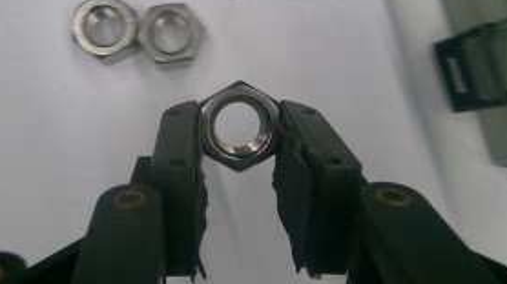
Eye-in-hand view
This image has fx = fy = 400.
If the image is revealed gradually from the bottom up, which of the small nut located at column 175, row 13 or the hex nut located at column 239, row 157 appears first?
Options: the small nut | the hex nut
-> the hex nut
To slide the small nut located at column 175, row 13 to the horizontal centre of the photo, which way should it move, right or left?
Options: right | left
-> right
